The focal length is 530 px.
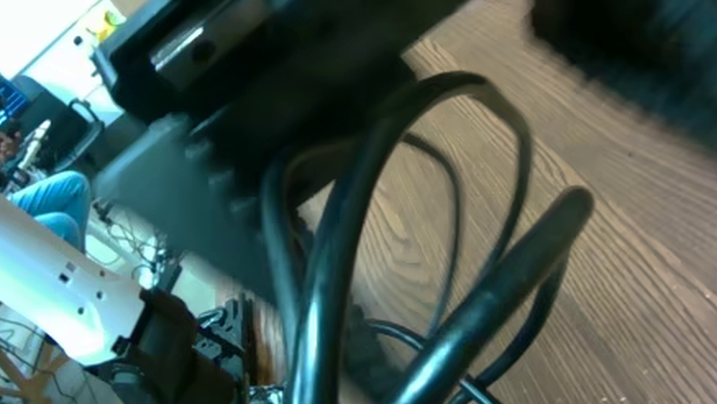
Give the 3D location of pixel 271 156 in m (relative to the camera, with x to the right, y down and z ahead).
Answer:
(-0.023, -0.012, 0.137)

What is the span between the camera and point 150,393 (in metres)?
0.410

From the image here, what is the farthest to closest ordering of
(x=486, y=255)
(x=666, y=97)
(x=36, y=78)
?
1. (x=36, y=78)
2. (x=486, y=255)
3. (x=666, y=97)

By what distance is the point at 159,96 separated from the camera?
11.8 centimetres

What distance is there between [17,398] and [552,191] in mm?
2787

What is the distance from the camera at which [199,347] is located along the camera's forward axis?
57.4 cm

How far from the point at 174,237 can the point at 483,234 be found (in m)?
0.436

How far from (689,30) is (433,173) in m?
0.514

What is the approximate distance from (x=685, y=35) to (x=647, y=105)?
0.84 inches

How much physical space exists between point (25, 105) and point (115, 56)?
315.6cm

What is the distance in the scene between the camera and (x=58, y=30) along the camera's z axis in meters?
3.053

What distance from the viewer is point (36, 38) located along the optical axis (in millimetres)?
3019

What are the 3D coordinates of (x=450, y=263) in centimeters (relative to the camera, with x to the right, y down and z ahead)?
(8.4, 5.8, 50.4)

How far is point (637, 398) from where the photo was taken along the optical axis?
342 millimetres

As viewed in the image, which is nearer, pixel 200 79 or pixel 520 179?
pixel 200 79

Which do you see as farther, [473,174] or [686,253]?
[473,174]

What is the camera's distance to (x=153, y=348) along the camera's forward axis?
0.404 m

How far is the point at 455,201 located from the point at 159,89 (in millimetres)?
468

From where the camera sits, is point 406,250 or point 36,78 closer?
point 406,250

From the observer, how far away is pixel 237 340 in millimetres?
556

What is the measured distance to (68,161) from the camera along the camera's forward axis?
292.8 cm

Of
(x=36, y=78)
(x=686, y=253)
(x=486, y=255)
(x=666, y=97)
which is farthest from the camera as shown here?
(x=36, y=78)

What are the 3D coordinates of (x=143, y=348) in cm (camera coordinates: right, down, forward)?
(-16.9, 11.5, 39.8)
